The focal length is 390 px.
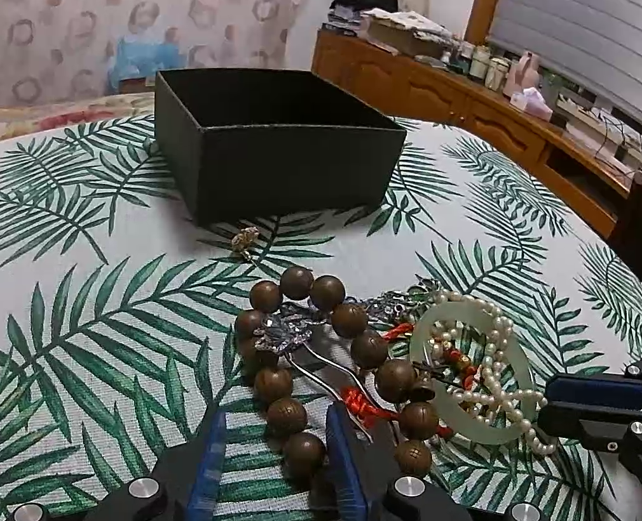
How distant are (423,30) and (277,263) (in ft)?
5.829

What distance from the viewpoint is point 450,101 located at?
1460 mm

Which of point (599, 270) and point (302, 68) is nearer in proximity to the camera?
point (599, 270)

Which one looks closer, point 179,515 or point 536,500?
point 179,515

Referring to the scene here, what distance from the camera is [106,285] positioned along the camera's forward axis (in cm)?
15.6

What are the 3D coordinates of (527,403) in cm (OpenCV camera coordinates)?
(9.8, 6.2, 15.5)

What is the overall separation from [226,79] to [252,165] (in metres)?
0.126

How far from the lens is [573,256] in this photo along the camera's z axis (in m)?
0.304

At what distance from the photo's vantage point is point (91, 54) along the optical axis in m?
1.523

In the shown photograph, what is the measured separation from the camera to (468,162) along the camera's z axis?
0.393 metres

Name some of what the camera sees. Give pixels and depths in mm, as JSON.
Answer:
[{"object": "woven cloth", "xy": [24, 329], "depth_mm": 127}, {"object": "small metallic trinket", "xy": [246, 240], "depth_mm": 191}]

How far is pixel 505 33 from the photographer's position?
1.593m

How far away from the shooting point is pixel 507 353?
0.176 meters

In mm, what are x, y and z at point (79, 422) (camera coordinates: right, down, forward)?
(-82, 54, 107)

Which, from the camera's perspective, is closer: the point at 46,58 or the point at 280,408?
the point at 280,408

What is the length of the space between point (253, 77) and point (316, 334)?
0.715ft

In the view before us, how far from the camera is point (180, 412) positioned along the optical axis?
0.121m

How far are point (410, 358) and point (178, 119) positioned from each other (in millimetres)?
170
